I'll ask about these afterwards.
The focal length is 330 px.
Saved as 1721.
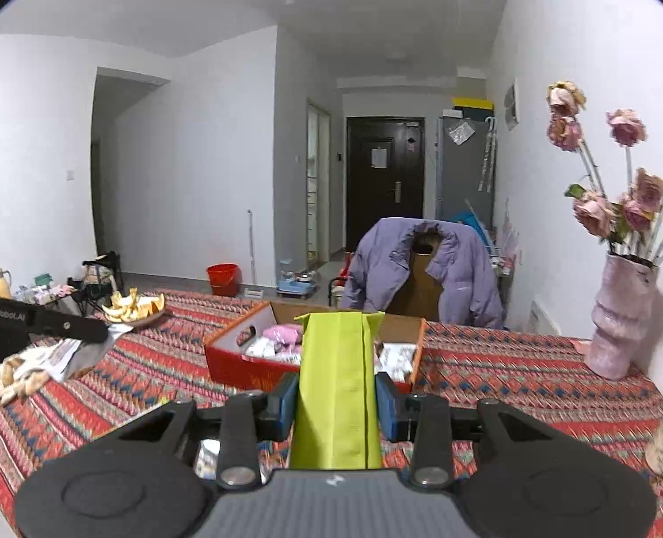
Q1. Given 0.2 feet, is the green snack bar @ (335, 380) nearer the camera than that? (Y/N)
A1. N.

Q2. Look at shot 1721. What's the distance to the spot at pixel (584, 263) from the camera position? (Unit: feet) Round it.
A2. 3 feet.

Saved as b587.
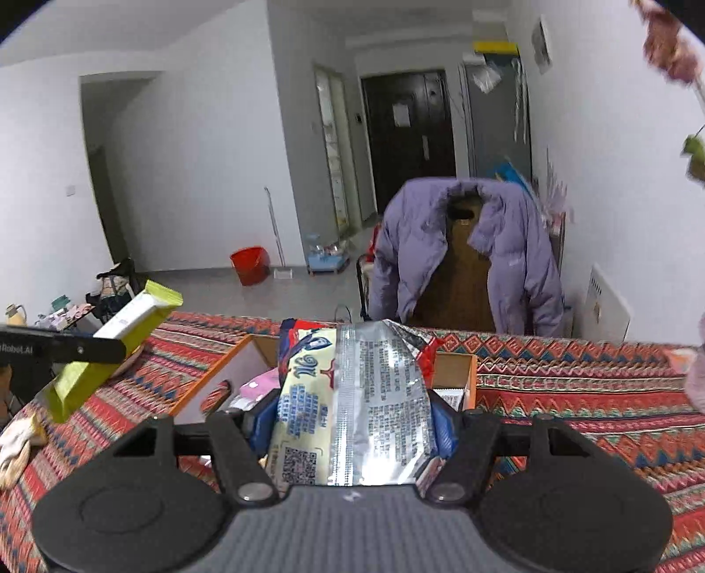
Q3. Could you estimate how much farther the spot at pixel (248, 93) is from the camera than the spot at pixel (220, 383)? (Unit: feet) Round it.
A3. 6 feet.

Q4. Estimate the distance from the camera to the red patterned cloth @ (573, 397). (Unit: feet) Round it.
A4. 1 foot.

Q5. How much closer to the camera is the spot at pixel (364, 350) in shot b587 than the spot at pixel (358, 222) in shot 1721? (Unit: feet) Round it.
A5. 16 feet.

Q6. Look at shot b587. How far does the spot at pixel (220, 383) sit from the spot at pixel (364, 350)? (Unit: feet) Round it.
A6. 1 foot.

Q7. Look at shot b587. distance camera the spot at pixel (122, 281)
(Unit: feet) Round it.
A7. 6 feet.

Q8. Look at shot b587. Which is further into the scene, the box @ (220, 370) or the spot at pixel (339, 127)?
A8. The spot at pixel (339, 127).

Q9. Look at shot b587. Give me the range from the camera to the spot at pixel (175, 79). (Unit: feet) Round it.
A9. 7 feet.

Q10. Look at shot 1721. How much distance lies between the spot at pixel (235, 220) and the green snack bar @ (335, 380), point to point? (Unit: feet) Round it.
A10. 10 feet.

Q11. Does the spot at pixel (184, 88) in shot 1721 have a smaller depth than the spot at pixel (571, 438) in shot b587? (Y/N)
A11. N.

